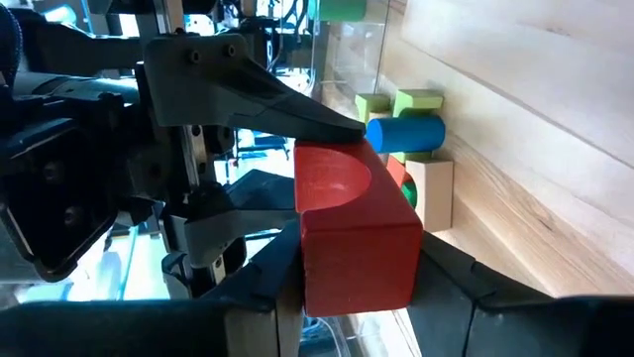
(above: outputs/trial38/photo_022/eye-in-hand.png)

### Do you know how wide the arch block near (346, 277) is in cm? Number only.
2.9

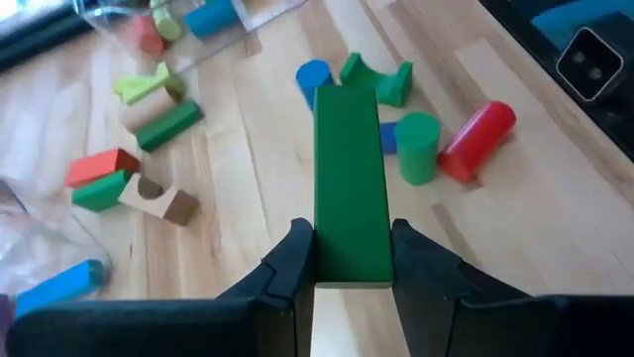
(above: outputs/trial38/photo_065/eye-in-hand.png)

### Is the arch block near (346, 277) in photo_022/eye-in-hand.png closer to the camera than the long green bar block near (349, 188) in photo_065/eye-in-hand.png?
Yes

